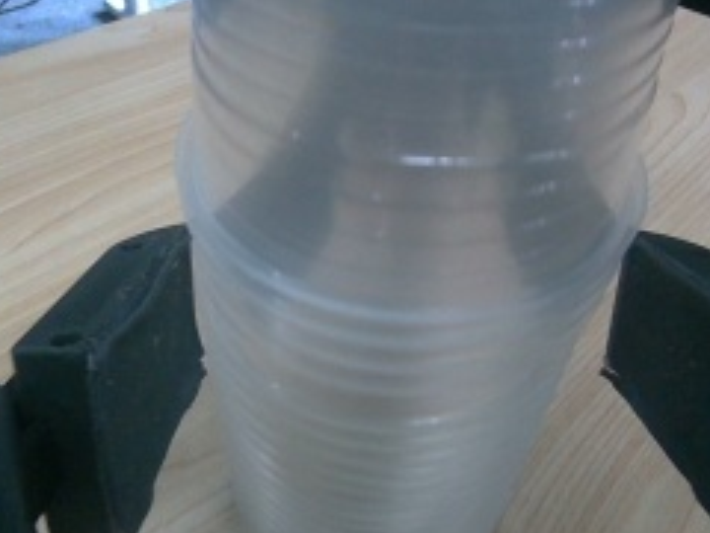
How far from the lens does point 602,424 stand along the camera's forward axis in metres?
0.186

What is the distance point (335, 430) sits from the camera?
0.359ft

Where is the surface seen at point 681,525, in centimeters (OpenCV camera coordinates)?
(8.3, 6.6, 16.5)

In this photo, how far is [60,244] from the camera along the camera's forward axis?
229 mm

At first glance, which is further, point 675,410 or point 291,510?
point 291,510

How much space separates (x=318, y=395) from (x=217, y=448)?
8.6 centimetres

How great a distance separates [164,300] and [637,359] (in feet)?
0.230

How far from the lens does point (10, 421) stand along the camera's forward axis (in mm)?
64

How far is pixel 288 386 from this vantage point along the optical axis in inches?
3.67

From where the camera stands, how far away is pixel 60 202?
0.246 metres

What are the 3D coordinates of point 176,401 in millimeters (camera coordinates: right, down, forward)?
(-26, 19, 92)

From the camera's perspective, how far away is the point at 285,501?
132 millimetres

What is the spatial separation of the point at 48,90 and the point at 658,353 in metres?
0.300

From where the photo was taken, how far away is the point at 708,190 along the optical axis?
0.266 m

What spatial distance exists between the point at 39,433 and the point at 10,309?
0.160m

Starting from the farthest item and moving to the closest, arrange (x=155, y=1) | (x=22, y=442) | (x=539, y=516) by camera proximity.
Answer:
1. (x=155, y=1)
2. (x=539, y=516)
3. (x=22, y=442)

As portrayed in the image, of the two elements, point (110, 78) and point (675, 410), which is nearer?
point (675, 410)
